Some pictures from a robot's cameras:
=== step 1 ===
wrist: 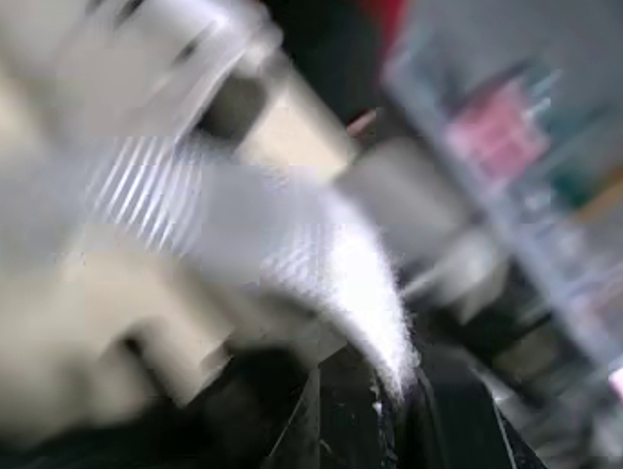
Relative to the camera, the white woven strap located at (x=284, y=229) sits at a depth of 3 in.
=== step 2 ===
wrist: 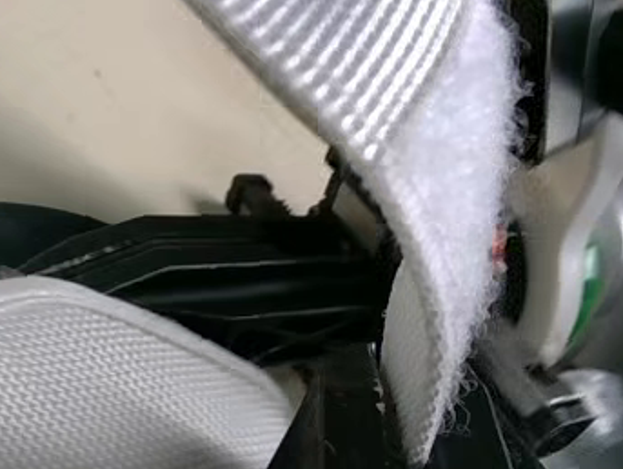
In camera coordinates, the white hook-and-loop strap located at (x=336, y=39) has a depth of 2 in.
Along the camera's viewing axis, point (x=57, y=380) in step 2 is 4 in out.
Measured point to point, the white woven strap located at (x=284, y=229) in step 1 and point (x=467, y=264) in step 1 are 4 in apart.
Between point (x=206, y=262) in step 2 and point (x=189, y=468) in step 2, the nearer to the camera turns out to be point (x=189, y=468) in step 2.
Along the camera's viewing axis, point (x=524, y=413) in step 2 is 5 in out.
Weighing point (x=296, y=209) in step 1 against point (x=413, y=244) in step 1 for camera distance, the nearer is point (x=296, y=209) in step 1.
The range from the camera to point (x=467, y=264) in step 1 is 6 in.
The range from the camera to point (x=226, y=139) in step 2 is 10 in.
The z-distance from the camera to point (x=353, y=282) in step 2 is 6 in.
